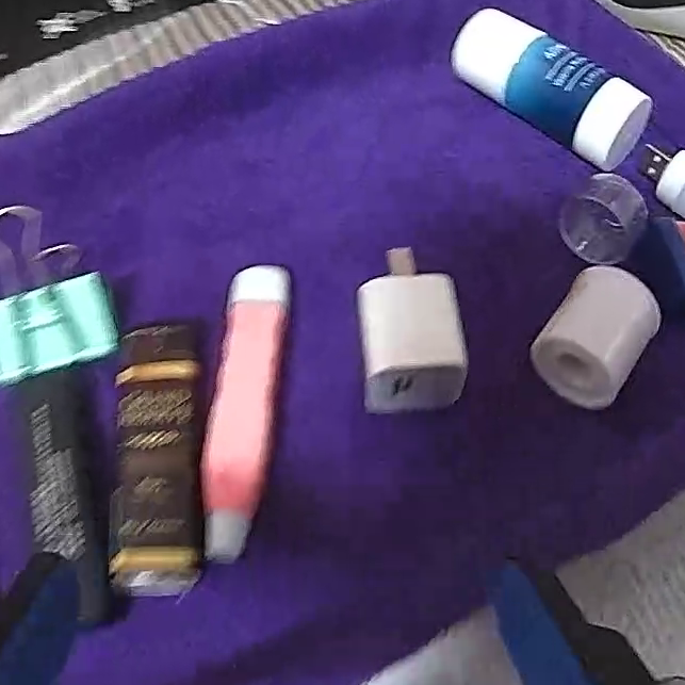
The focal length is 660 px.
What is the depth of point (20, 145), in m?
0.214
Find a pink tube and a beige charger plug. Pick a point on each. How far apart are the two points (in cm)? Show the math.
Pink tube: pixel (246, 418), depth ~ 17.9 cm
Beige charger plug: pixel (411, 343), depth ~ 16.8 cm
Gap in the image plane ~ 4.8 cm
Depth gap = 17.9 - 16.8 = 1.1 cm
Distance = sqrt(gap in the image plane**2 + depth gap**2) = sqrt(4.8**2 + 1.1**2) = 4.9 cm
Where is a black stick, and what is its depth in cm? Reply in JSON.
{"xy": [60, 492], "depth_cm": 17.4}
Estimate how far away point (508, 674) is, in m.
0.156
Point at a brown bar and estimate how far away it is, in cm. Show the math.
Pixel: (156, 460)
Opposite edges: (116, 460), (200, 460)
Size in pixels = 200 - 116 = 84 px
True size ~ 2.4 cm
Distance = focal length * true size / size in pixels = 660 * 2.4 / 84 = 18.9 cm
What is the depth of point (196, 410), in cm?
18.7
